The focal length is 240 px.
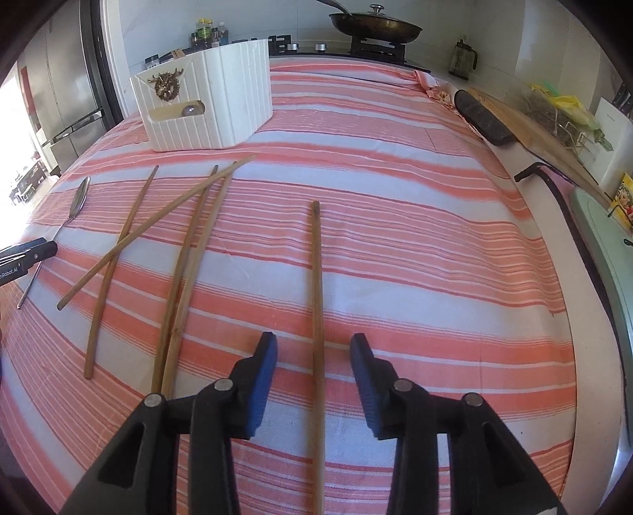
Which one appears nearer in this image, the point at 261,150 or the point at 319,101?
the point at 261,150

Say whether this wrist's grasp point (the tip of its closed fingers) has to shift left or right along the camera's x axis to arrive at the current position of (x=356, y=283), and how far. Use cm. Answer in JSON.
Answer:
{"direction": "right", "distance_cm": 2.6}

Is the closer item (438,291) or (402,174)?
(438,291)

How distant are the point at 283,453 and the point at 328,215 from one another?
0.523 ft

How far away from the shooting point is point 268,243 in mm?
165

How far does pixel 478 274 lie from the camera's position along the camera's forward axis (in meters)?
0.150

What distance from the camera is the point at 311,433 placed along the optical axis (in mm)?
101

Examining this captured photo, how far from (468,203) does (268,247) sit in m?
0.188

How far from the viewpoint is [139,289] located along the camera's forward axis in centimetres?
14.3

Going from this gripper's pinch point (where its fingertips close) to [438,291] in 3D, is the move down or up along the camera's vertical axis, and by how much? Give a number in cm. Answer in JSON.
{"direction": "up", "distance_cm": 2.5}

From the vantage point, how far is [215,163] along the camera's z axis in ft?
0.740

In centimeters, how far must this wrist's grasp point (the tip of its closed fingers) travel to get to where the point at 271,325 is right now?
2.6

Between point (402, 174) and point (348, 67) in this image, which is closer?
point (402, 174)

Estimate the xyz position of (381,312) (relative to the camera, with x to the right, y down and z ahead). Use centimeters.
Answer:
(4.1, 2.3, 13.7)

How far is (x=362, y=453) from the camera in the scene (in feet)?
0.308

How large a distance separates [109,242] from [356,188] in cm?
23.5

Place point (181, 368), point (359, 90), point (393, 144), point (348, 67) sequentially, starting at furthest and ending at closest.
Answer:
point (348, 67)
point (359, 90)
point (393, 144)
point (181, 368)

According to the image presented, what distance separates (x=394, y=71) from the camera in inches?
16.30

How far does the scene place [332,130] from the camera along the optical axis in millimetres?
261

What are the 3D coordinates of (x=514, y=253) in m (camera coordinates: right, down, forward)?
(0.171, -0.017, 0.152)

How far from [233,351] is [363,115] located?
346 mm

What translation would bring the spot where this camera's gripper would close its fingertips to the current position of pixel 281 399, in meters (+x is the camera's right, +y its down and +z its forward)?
(-0.017, 0.027, -0.019)

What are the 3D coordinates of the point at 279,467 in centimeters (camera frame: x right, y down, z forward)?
(-1.6, 9.4, 9.0)

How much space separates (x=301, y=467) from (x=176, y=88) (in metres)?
0.340

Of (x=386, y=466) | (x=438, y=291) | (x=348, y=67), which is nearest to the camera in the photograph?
(x=386, y=466)

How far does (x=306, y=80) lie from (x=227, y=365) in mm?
589

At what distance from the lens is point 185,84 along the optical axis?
0.173 m
